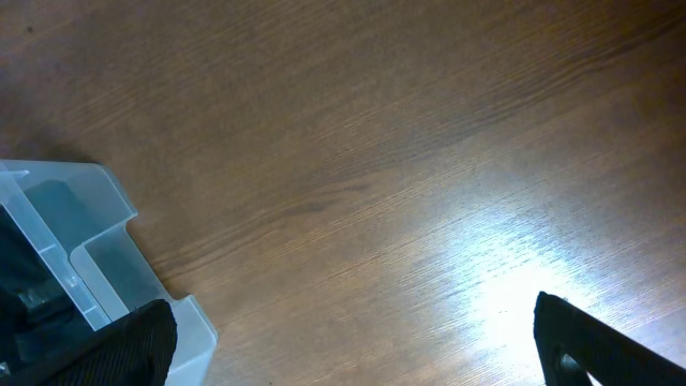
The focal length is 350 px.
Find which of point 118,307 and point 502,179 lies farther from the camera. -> point 502,179
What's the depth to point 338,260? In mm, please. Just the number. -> 379
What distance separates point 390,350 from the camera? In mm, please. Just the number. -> 397
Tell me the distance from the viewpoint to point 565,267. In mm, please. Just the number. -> 385
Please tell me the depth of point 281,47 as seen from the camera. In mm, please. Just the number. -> 345
